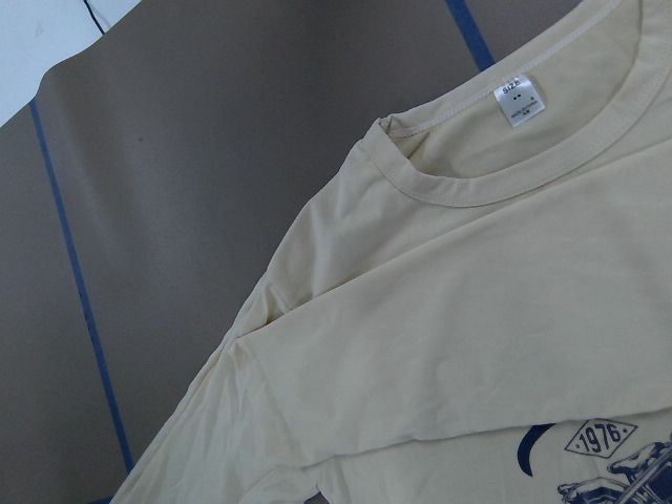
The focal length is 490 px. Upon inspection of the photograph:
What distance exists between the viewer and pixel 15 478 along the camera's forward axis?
495 mm

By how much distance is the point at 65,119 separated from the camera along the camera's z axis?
474 mm

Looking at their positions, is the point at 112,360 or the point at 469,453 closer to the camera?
the point at 469,453

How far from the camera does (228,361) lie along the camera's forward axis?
1.236 ft

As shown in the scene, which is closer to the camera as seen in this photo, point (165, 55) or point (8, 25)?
point (165, 55)

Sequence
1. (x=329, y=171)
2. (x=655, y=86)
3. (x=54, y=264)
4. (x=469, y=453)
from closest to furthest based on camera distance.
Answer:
(x=655, y=86) → (x=469, y=453) → (x=329, y=171) → (x=54, y=264)

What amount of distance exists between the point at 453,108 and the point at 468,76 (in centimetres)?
2.2

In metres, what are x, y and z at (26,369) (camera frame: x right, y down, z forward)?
(-0.315, 0.120, 0.491)

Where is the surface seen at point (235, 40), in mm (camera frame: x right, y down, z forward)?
(-81, -167, 387)

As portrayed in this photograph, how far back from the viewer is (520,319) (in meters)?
0.286

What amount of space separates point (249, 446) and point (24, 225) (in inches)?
13.17

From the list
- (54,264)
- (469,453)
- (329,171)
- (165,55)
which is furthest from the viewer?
(54,264)

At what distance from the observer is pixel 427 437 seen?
0.308 meters

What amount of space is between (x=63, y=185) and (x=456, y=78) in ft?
1.256

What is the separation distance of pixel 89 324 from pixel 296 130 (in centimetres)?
27.2

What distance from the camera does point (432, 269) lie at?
0.311 m

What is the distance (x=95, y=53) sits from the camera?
45.8 centimetres

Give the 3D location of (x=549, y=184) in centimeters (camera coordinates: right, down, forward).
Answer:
(12.4, -3.9, 28.5)

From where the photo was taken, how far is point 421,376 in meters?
0.311

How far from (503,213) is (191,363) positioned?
0.269m

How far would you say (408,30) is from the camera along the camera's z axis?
0.324m

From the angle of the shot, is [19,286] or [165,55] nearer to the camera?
[165,55]

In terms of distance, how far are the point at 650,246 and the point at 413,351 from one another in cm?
14.7
